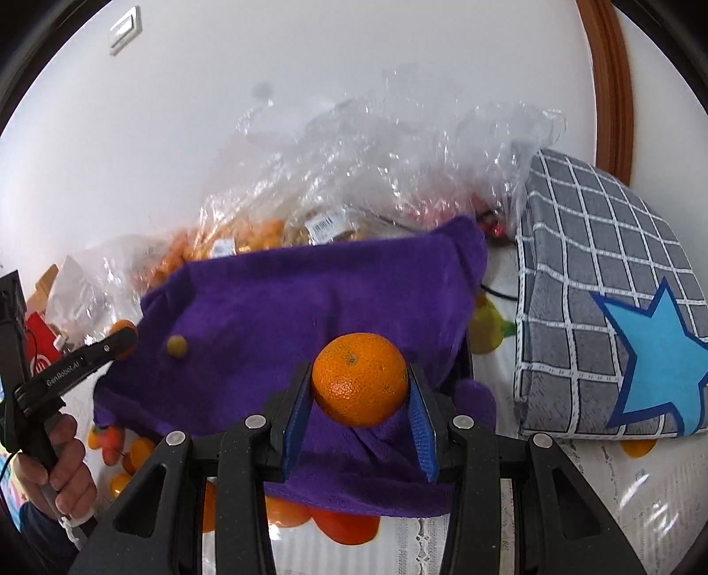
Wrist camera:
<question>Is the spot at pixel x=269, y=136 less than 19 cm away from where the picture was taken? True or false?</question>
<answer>false</answer>
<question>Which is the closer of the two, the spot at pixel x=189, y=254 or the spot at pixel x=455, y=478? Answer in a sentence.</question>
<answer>The nearer to the camera, of the spot at pixel x=189, y=254 and the spot at pixel x=455, y=478, is the spot at pixel x=455, y=478.</answer>
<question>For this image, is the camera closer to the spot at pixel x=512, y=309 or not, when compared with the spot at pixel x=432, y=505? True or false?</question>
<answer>false</answer>
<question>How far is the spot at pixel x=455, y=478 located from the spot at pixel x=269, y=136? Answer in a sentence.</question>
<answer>The vector from the spot at pixel x=455, y=478 to the spot at pixel x=269, y=136 has a length of 41.3 cm.</answer>
